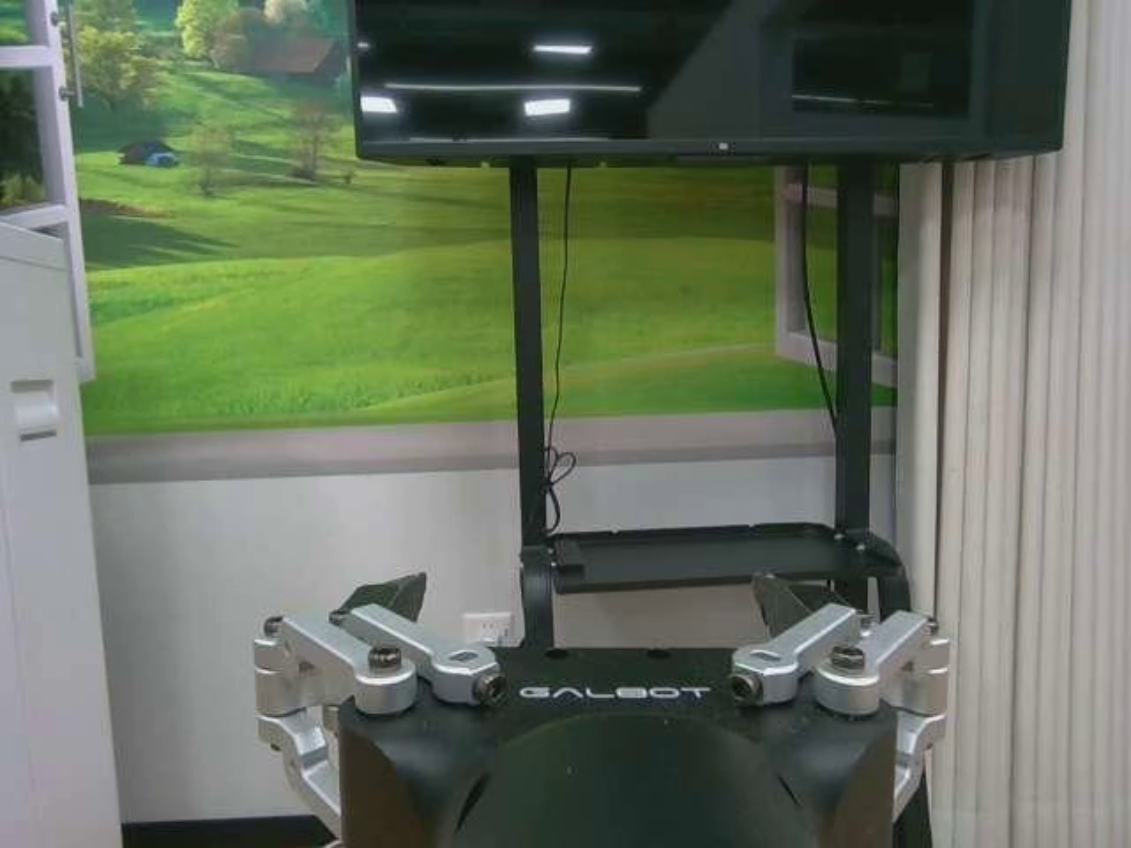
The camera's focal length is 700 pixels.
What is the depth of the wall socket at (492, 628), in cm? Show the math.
Physical span ≈ 8.4 cm
Endpoints: (463, 628), (511, 628)
Span in pixels = 511 − 463 = 48 px
Distance = focal length × physical span / span in pixels = 700 × 8.4 / 48 = 122.5 cm
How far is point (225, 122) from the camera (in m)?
1.128
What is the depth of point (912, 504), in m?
1.104
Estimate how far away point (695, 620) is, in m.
1.243
